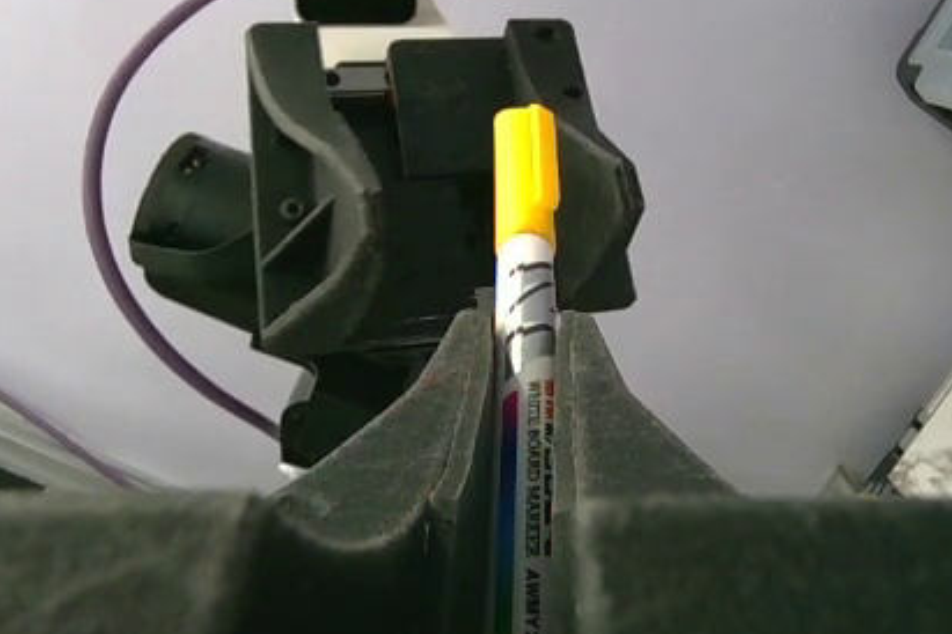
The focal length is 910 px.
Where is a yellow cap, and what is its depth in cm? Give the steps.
Location: (529, 193)
Opposite edges: (494, 177), (557, 177)
Apparent size = 557 − 494 = 63 px
Physical size ≈ 1.2 cm
Distance from the camera = focal length × physical size / apparent size = 910 × 1.2 / 63 = 17.3 cm
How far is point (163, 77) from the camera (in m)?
0.699
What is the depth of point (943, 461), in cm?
74.7
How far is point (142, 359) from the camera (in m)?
0.763
